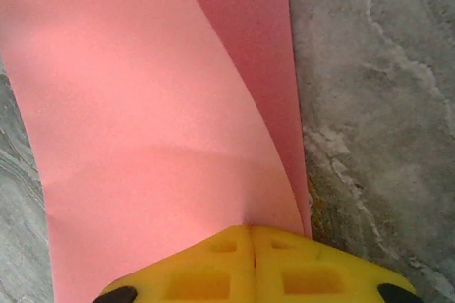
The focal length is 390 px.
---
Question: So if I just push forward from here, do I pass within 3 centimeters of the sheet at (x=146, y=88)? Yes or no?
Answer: No

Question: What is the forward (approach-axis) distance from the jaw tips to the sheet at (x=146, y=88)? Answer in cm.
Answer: 1.1

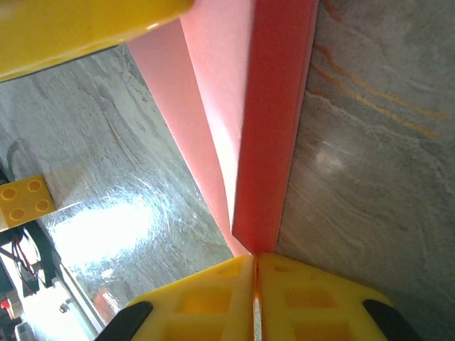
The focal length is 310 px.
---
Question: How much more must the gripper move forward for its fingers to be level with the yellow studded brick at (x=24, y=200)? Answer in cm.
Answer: 12.2

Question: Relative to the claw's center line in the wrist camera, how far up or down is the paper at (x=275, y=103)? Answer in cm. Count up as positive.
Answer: 5.1

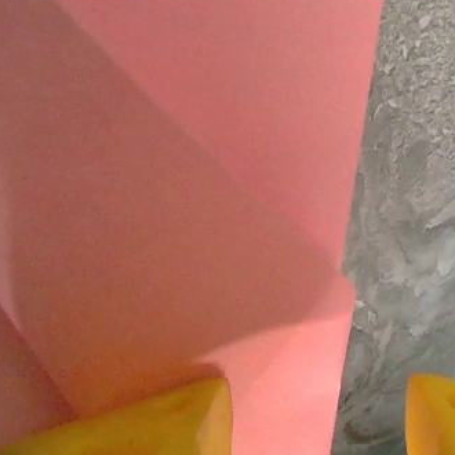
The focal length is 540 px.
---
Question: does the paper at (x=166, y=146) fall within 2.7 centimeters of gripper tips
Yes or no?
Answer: No

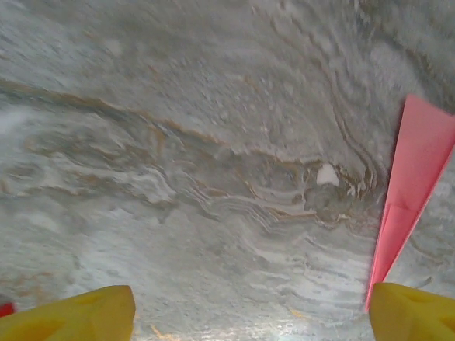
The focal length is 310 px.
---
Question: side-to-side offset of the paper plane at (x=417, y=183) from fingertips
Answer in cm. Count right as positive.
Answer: 15.6

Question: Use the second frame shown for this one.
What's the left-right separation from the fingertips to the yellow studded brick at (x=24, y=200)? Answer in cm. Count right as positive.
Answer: -17.3

